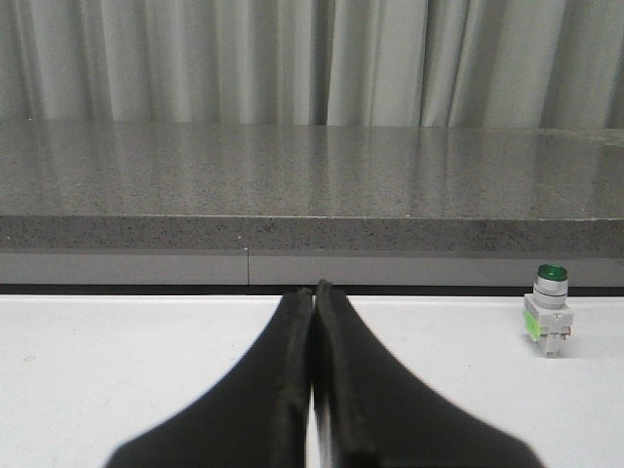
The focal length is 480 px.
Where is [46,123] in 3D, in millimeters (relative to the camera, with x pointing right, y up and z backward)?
(-590, 197, -1068)

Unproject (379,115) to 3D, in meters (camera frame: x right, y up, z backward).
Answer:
(0.154, 0.224, -1.104)

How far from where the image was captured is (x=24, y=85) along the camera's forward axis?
43.30 inches

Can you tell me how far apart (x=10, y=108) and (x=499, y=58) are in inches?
44.14

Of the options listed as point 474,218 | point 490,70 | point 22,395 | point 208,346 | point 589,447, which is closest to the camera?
point 589,447

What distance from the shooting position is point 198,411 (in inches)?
2.66

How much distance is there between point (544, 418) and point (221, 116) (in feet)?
3.09

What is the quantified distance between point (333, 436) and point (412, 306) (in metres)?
0.47

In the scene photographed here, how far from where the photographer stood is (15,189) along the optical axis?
59.2 cm

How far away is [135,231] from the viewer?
51.3 centimetres

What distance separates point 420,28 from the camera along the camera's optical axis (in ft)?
3.35

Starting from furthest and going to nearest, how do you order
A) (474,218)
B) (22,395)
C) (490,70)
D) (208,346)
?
(490,70)
(474,218)
(208,346)
(22,395)

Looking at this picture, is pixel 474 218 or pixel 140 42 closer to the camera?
pixel 474 218

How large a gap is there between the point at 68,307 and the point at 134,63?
72.0cm

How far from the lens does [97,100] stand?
44.12 inches

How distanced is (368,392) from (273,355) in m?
0.02

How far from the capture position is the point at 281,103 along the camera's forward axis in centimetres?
111.6

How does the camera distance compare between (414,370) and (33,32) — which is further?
(33,32)

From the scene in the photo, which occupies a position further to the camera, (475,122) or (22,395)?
(475,122)

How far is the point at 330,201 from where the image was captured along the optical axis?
22.00 inches

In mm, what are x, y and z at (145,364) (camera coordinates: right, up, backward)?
(-148, -134, -426)

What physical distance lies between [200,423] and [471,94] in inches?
45.14

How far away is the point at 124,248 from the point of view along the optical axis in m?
0.52
